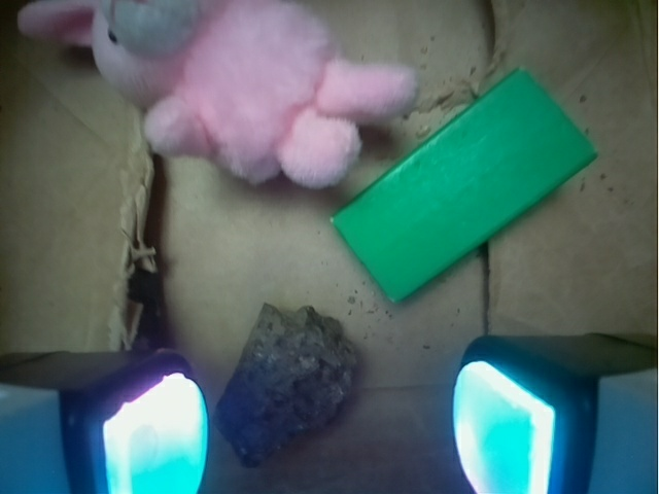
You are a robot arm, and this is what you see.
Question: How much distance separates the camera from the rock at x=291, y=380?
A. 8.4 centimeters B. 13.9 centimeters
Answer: A. 8.4 centimeters

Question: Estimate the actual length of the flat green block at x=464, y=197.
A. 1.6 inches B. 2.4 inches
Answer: B. 2.4 inches

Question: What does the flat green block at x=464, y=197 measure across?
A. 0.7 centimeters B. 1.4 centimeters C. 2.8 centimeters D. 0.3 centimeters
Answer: C. 2.8 centimeters

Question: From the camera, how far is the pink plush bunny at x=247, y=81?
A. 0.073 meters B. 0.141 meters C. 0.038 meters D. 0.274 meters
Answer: A. 0.073 meters

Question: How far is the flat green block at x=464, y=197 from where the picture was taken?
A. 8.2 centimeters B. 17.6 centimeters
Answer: A. 8.2 centimeters

